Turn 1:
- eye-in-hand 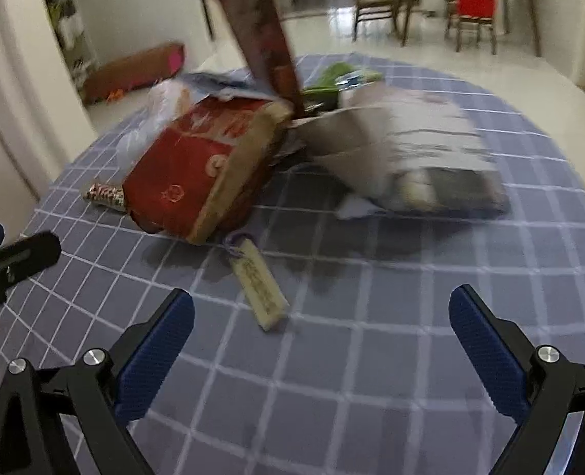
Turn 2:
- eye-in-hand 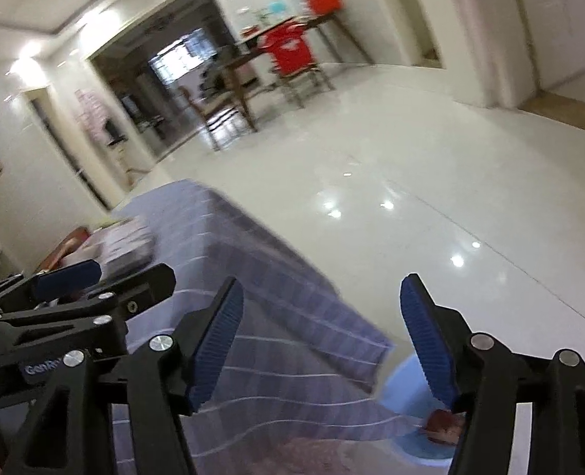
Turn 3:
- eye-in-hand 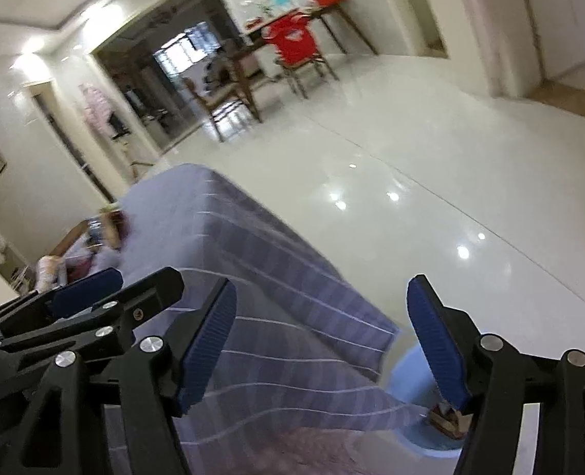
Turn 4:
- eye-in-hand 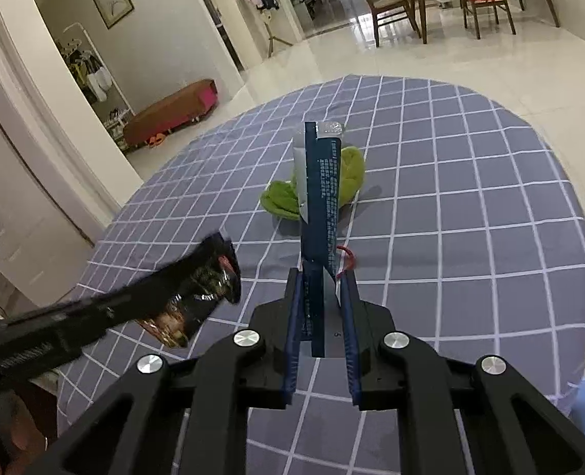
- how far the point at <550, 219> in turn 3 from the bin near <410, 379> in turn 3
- About 0.715 meters
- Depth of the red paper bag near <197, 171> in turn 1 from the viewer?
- About 0.187 meters
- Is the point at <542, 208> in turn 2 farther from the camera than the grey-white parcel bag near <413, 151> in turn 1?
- Yep
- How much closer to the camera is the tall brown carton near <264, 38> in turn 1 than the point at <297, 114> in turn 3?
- 2.305 meters
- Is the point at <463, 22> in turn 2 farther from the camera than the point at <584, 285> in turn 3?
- Yep
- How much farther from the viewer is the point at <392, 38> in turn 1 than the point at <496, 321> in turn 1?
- About 2.327 meters
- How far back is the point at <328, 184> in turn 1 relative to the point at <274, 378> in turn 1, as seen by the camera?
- About 0.077 meters
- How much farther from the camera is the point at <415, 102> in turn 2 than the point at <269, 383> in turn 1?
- 1.668 meters
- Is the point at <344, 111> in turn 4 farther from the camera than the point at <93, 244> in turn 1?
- Yep
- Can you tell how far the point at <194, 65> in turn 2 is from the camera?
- About 4.093 meters
